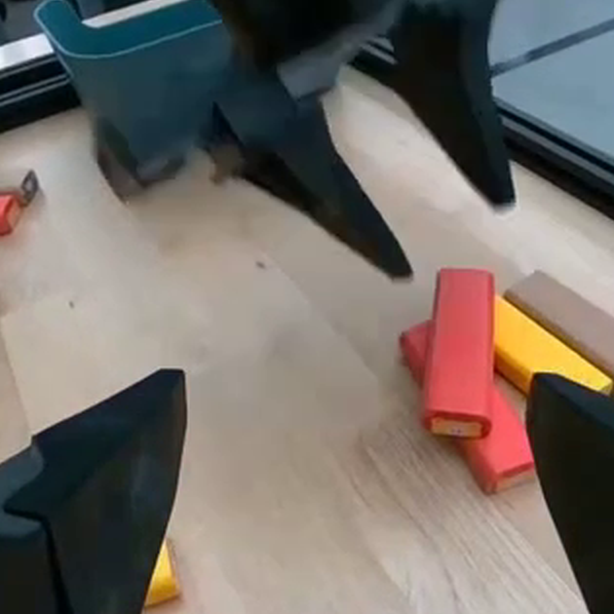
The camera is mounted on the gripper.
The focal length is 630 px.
Q: the red block seen at column 460, row 355 how wide
A: Around 2.4 cm, I'd say.
Q: Range to the yellow block seen at column 529, row 351?
A: Estimated at 25.5 cm.
Q: How far is the red block seen at column 460, row 355 from where the picture was taken?
A: About 24.0 cm from the camera.
